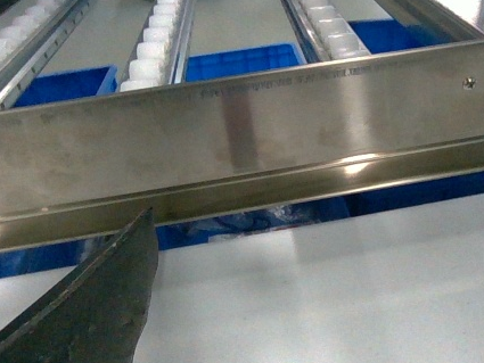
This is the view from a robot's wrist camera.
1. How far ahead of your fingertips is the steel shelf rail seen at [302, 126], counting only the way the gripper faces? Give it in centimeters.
15.5 centimeters
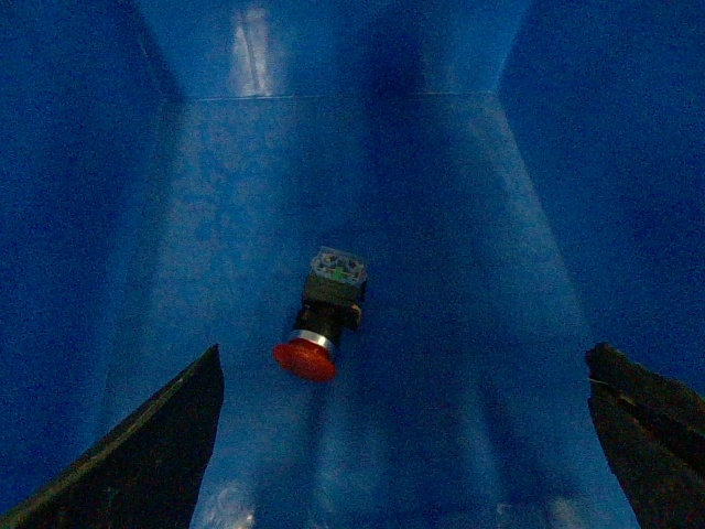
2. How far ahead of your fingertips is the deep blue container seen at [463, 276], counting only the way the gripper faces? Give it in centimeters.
19.6 centimeters
